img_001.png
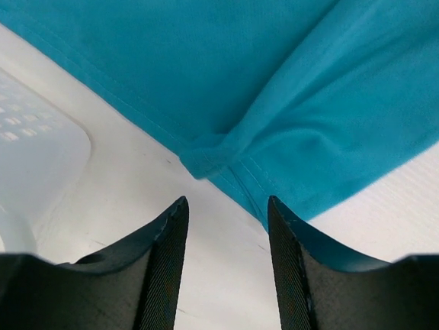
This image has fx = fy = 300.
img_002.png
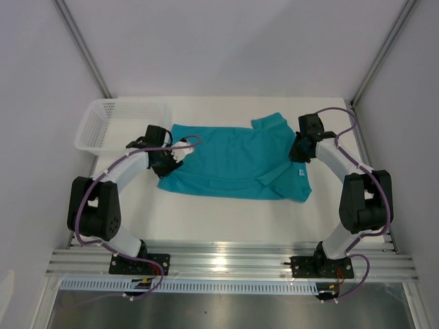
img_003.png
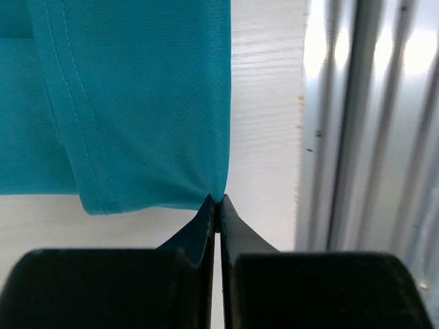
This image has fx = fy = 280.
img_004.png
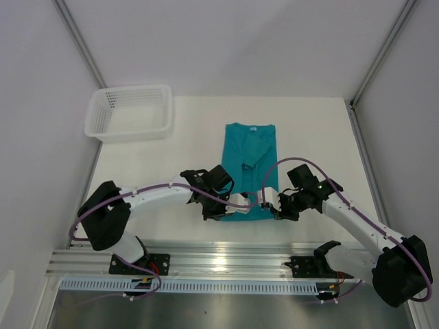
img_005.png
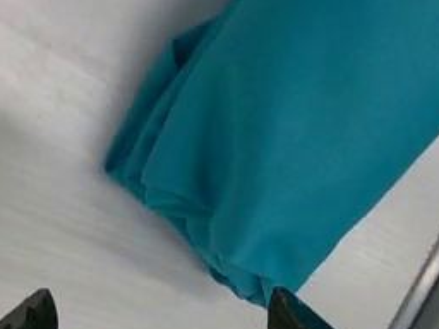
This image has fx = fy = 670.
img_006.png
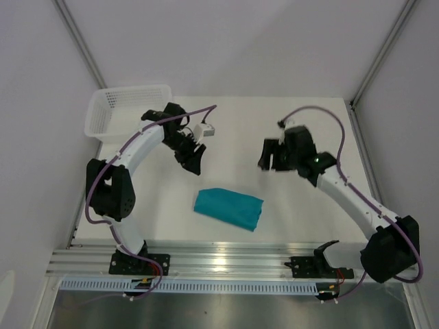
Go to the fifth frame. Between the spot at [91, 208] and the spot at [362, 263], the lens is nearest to the spot at [91, 208].
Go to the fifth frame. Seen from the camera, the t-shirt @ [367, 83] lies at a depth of 24.3 cm.
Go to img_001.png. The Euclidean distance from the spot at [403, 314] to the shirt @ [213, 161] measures 16.5 cm.
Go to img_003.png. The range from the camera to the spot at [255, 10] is 15.4 cm.
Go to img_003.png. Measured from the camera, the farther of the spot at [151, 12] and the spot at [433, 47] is the spot at [433, 47].
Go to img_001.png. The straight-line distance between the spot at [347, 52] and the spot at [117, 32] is 13.3 cm.
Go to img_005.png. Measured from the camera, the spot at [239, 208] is 23.4 cm away.
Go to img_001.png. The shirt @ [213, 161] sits 19.9 cm from the camera.
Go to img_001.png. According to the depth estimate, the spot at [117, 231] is 25.6 cm from the camera.
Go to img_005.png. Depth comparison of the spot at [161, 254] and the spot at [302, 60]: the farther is the spot at [161, 254].
